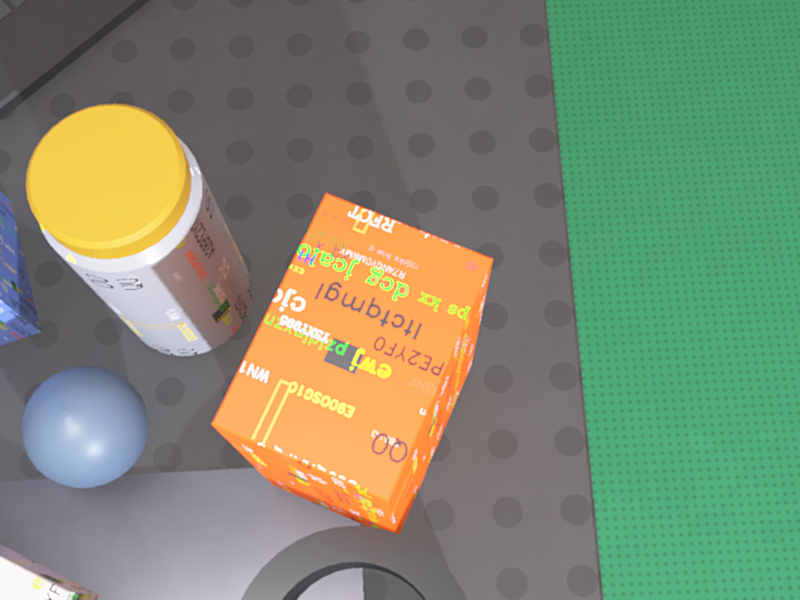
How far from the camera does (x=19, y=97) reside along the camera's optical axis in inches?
21.71

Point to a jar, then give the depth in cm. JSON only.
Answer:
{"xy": [140, 226], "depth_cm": 37.0}

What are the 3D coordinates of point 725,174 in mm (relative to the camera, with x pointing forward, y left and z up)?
(1452, -475, 183)

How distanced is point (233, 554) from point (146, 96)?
0.844ft

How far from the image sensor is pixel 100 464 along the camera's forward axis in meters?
0.45

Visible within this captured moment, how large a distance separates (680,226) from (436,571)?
109.7 centimetres

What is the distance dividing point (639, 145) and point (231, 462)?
3.652ft

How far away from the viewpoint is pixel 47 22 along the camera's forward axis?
1.839 ft

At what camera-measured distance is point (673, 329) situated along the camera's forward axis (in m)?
1.38

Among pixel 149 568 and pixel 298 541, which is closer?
pixel 298 541

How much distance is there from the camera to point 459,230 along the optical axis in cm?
53.0

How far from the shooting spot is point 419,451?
0.38 m

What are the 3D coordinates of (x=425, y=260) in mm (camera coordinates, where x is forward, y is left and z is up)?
(357, -9, 14)

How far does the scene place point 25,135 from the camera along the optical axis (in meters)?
0.55

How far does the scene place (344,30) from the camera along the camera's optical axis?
0.57 meters

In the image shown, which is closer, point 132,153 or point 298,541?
point 132,153

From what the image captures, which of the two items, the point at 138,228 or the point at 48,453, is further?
the point at 48,453
